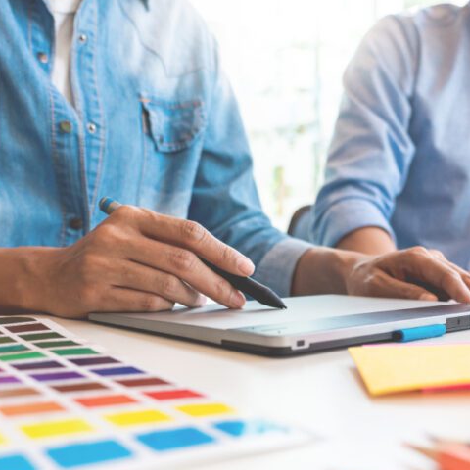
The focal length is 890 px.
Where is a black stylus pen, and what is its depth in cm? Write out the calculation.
Location: (227, 276)
Edges: (100, 200), (284, 307)
Span in the image = sqrt((284 - 100)^2 + (307 - 200)^2) = 213 px
True span: about 14.0 cm
Distance from the camera = focal length * true span / span in the image = 890 * 14.0 / 213 = 58.5 cm
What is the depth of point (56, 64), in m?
0.88
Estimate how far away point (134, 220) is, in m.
0.61
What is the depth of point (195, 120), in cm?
97.2
